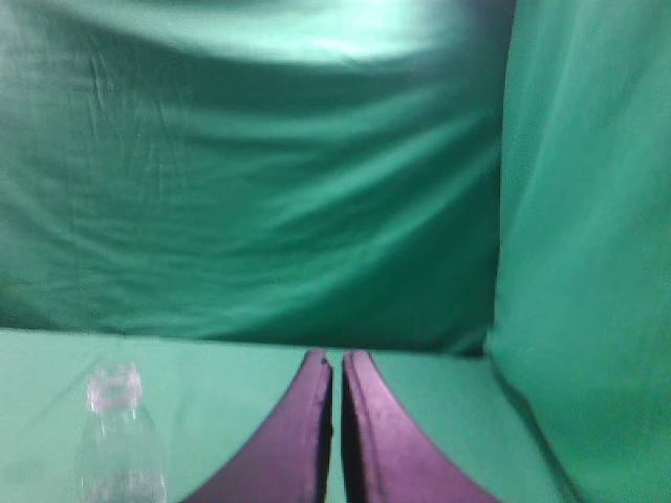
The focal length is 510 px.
Input: Depth to the surface at (x=13, y=86), please.
Output: 70.4cm.
Input: How far away from the viewer does the surface at (x=201, y=213) sit?
Output: 73.6cm.
Input: Depth estimate for the surface at (x=488, y=266), please.
Output: 71.9cm.
